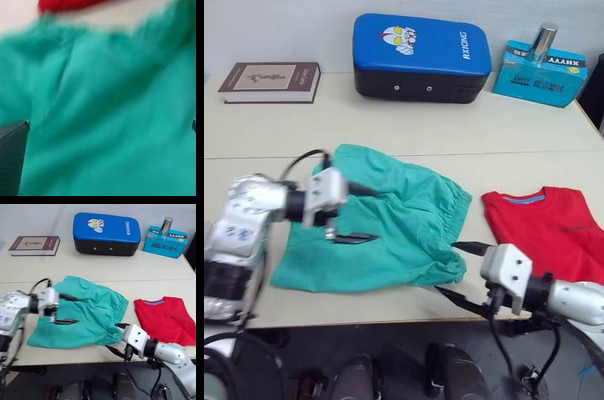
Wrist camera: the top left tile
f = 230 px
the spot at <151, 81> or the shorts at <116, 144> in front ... shorts at <116, 144>
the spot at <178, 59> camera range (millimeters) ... 193
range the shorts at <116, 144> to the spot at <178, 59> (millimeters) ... 88
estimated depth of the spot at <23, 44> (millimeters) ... 217
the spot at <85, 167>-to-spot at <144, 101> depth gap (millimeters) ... 26
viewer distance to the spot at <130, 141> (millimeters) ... 161
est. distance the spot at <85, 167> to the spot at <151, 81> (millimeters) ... 84
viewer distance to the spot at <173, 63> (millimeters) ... 192
